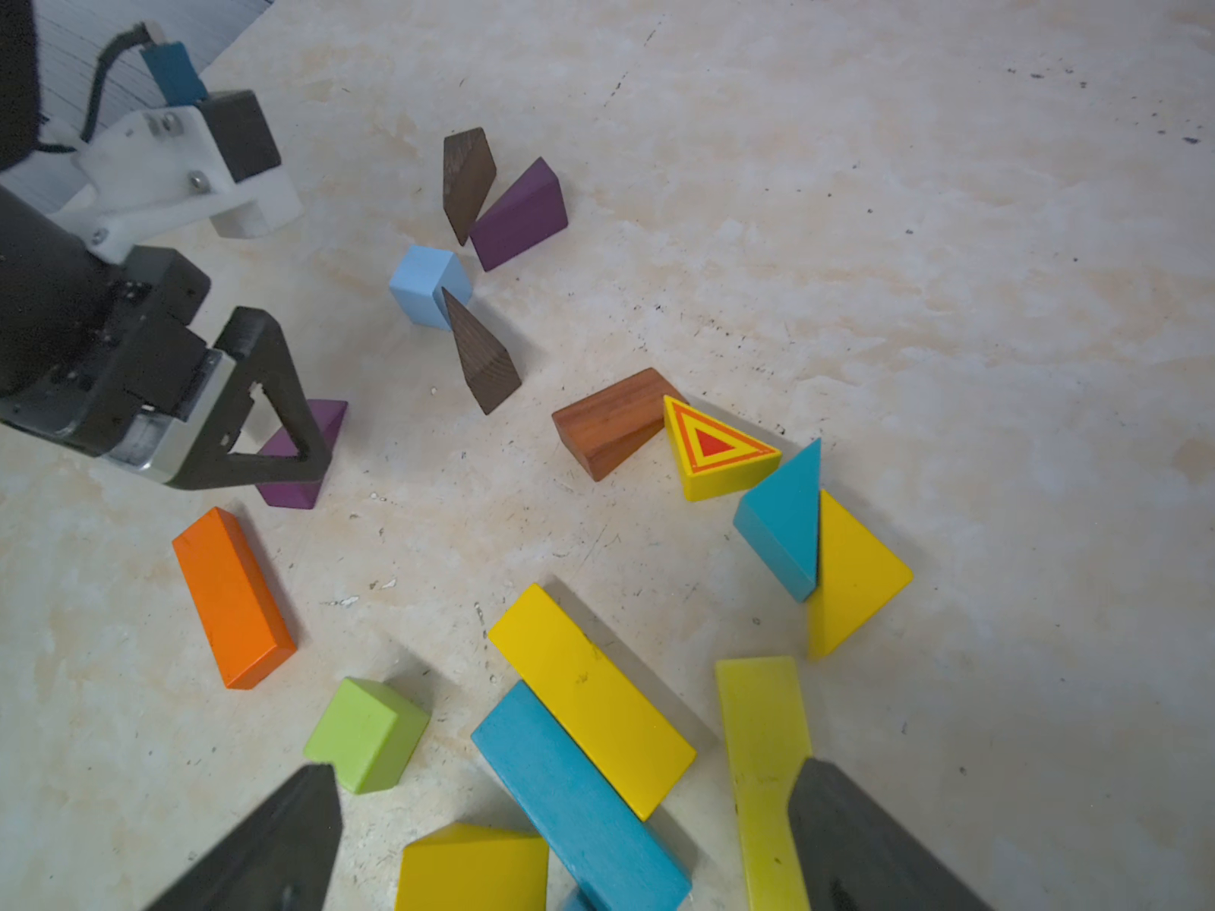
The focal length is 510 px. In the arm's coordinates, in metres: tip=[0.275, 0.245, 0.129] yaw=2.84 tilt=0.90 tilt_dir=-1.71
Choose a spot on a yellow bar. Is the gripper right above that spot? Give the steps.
Yellow bar: at (588, 699)
Going straight down, the gripper lands at: (628, 754)
Gap right in the picture ≈ -0.015 m
Gap up in the picture ≈ 0.017 m
Picture right, in the arm's axes = (cos(yaw), sin(yaw)) = (cos(2.84), sin(2.84)) = (-0.955, 0.297)
Picture up, in the arm's axes = (-sin(yaw), cos(yaw)) = (-0.297, -0.955)
Move = gap right * picture right + gap up * picture up = -0.015 * (-0.955, 0.297) + 0.017 * (-0.297, -0.955) = (0.009, -0.021) m
New position = tip + move = (0.275, 0.245) + (0.009, -0.021) = (0.284, 0.224) m
Length of the move = sqrt(0.009^2 + (-0.021)^2) = 0.023 m
Lined up (within 0.02 m)? 0.023 >= 0.02, so no
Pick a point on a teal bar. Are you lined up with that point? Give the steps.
Teal bar: at (576, 795)
Going straight down, the gripper lands at: (628, 754)
Gap right in the picture ≈ -0.019 m
Gap up in the picture ≈ -0.013 m
Picture right, in the arm's axes = (cos(yaw), sin(yaw)) = (cos(2.84), sin(2.84)) = (-0.955, 0.297)
Picture up, in the arm's axes = (-sin(yaw), cos(yaw)) = (-0.297, -0.955)
Move = gap right * picture right + gap up * picture up = -0.019 * (-0.955, 0.297) + (-0.013) * (-0.297, -0.955) = (0.022, 0.007) m
New position = tip + move = (0.275, 0.245) + (0.022, 0.007) = (0.297, 0.252) m
Length of the move = sqrt(0.022^2 + 0.007^2) = 0.023 m
Lined up (within 0.02 m)? 0.023 >= 0.02, so no
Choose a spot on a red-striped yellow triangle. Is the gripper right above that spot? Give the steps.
Red-striped yellow triangle: at (714, 454)
Going straight down, the gripper lands at: (628, 754)
Gap right in the picture ≈ 0.041 m
Gap up in the picture ≈ 0.103 m
Picture right, in the arm's axes = (cos(yaw), sin(yaw)) = (cos(2.84), sin(2.84)) = (-0.955, 0.297)
Picture up, in the arm's axes = (-sin(yaw), cos(yaw)) = (-0.297, -0.955)
Move = gap right * picture right + gap up * picture up = 0.041 * (-0.955, 0.297) + 0.103 * (-0.297, -0.955) = (-0.070, -0.086) m
New position = tip + move = (0.275, 0.245) + (-0.070, -0.086) = (0.205, 0.159) m
Length of the move = sqrt((-0.070)^2 + (-0.086)^2) = 0.111 m
Lined up (within 0.02 m)? 0.111 >= 0.02, so no
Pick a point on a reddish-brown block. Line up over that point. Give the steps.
Reddish-brown block: at (612, 422)
Going straight down, the gripper lands at: (628, 754)
Gap right in the picture ≈ -0.002 m
Gap up in the picture ≈ 0.126 m
Picture right, in the arm's axes = (cos(yaw), sin(yaw)) = (cos(2.84), sin(2.84)) = (-0.955, 0.297)
Picture up, in the arm's axes = (-sin(yaw), cos(yaw)) = (-0.297, -0.955)
Move = gap right * picture right + gap up * picture up = -0.002 * (-0.955, 0.297) + 0.126 * (-0.297, -0.955) = (-0.036, -0.121) m
New position = tip + move = (0.275, 0.245) + (-0.036, -0.121) = (0.239, 0.124) m
Length of the move = sqrt((-0.036)^2 + (-0.121)^2) = 0.126 m
Lined up before moving (within 0.02 m)? 0.126 >= 0.02, so no
